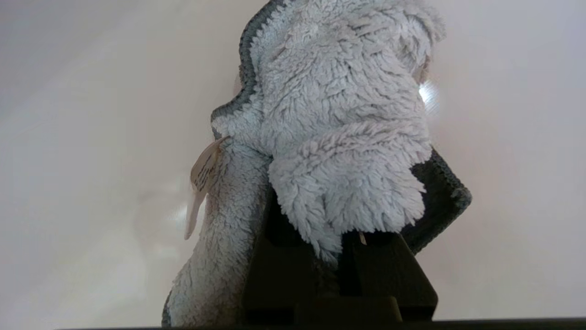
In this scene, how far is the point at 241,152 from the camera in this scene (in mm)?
119

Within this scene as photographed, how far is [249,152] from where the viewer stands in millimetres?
118
